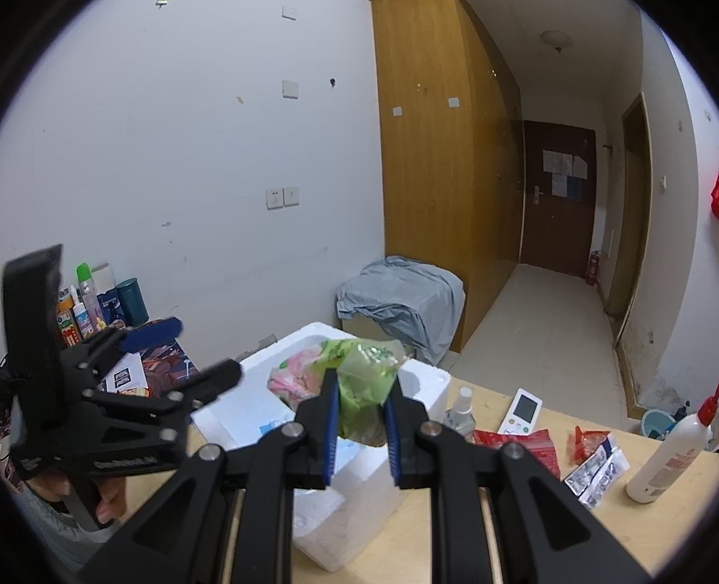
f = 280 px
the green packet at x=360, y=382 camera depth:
4.1 in
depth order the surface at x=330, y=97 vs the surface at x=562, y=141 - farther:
the surface at x=562, y=141
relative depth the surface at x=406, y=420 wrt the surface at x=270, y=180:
-37.4 in
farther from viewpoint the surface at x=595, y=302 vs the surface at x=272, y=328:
the surface at x=595, y=302
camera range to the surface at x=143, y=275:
28.6 in
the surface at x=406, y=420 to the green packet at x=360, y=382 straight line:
1.0 in
